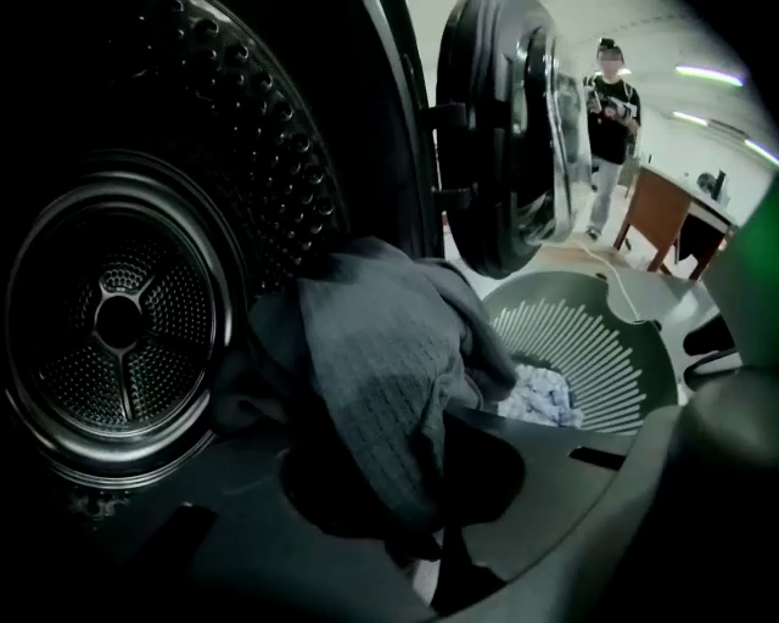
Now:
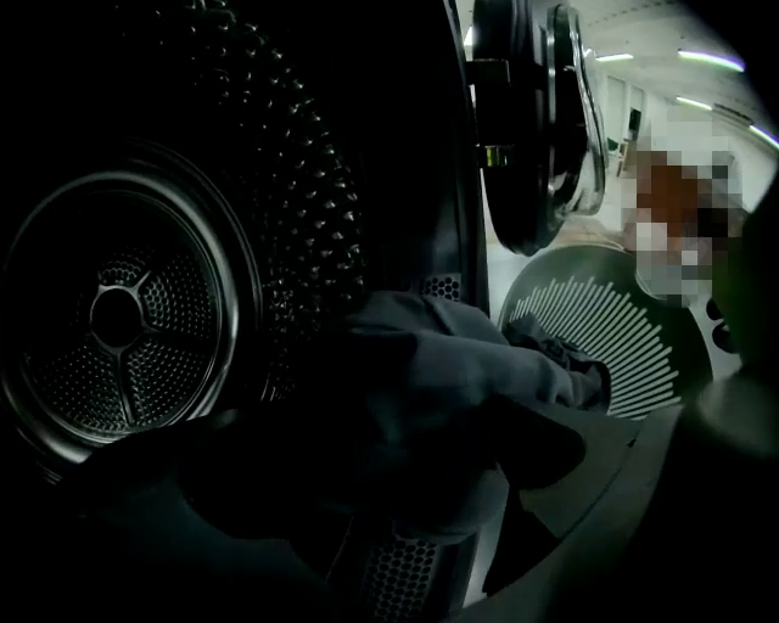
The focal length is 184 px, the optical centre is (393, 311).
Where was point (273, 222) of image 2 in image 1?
[265, 239]
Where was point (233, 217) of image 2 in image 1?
[228, 231]
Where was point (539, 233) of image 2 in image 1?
[505, 260]
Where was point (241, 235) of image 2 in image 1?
[236, 248]
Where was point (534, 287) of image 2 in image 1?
[503, 309]
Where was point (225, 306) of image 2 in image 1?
[219, 314]
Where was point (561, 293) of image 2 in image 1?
[532, 315]
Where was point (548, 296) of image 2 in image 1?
[518, 317]
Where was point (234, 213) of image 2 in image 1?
[229, 227]
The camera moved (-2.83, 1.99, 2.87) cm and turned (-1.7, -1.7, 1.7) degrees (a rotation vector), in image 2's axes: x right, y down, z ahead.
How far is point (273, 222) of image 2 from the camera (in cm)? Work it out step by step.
Same point in image 1: (265, 239)
Lens distortion: too large to triangulate
Depth: about 28.6 cm
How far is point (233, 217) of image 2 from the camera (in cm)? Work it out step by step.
Same point in image 1: (228, 231)
Lens distortion: too large to triangulate
Depth: about 28.8 cm
